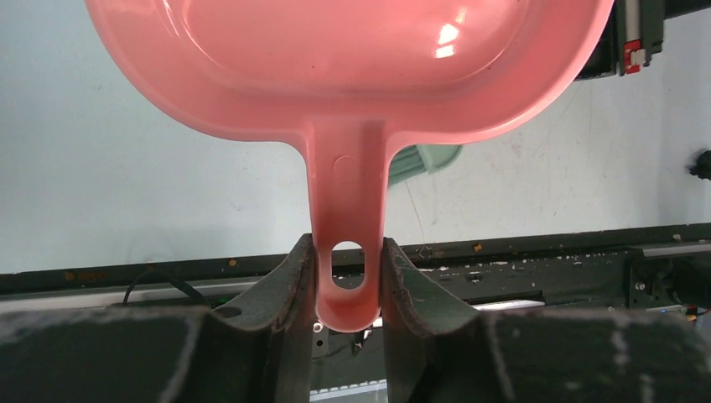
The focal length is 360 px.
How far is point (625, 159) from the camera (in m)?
0.478
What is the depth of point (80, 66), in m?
0.298
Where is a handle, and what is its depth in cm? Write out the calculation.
Pixel: (346, 161)
Endpoints: (312, 225), (382, 225)
Apparent size = 382 − 312 = 70 px
Actual size ≈ 2.5 cm
Depth = focal length × actual size / apparent size = 360 × 2.5 / 70 = 12.9 cm
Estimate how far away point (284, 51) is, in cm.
12.2
